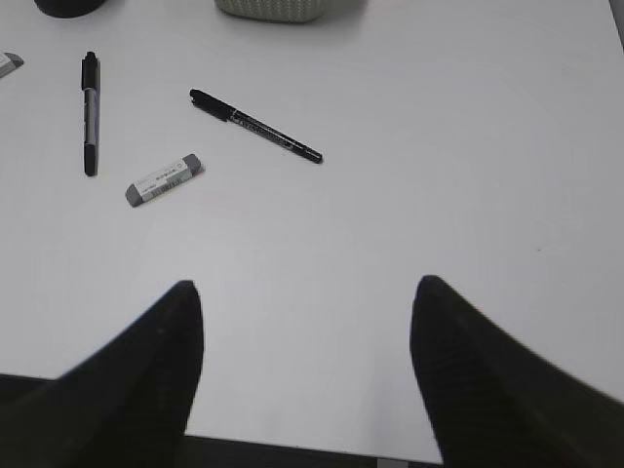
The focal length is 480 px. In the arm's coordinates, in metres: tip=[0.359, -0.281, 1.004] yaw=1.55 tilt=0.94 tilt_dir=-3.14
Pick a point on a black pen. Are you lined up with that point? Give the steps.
Black pen: at (205, 101)
Where the gripper would land, going straight down: (315, 419)
Gap right in the picture ≈ -0.094 m
Gap up in the picture ≈ 0.265 m
Picture right, in the arm's axes = (cos(yaw), sin(yaw)) = (cos(1.55), sin(1.55)) = (0.021, 1.000)
Picture up, in the arm's axes = (-sin(yaw), cos(yaw)) = (-1.000, 0.021)
Move = gap right · picture right + gap up · picture up = -0.094 · (0.021, 1.000) + 0.265 · (-1.000, 0.021) = (-0.267, -0.088) m
Target = tip + move = (0.359, -0.281) + (-0.267, -0.088) = (0.092, -0.369) m
Distance to move = √((-0.267)² + (-0.088)²) = 0.281 m
Lined up (within 0.02 m)? 0.281 ≥ 0.02, so no
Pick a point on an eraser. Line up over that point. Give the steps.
Eraser: at (161, 180)
Where the gripper would land, going straight down: (315, 419)
Gap right in the picture ≈ -0.121 m
Gap up in the picture ≈ 0.180 m
Picture right, in the arm's axes = (cos(yaw), sin(yaw)) = (cos(1.55), sin(1.55)) = (0.021, 1.000)
Picture up, in the arm's axes = (-sin(yaw), cos(yaw)) = (-1.000, 0.021)
Move = gap right · picture right + gap up · picture up = -0.121 · (0.021, 1.000) + 0.180 · (-1.000, 0.021) = (-0.183, -0.117) m
Target = tip + move = (0.359, -0.281) + (-0.183, -0.117) = (0.176, -0.398) m
Distance to move = √((-0.183)² + (-0.117)²) = 0.217 m
Lined up to begin with (within 0.02 m)? 0.217 ≥ 0.02, so no
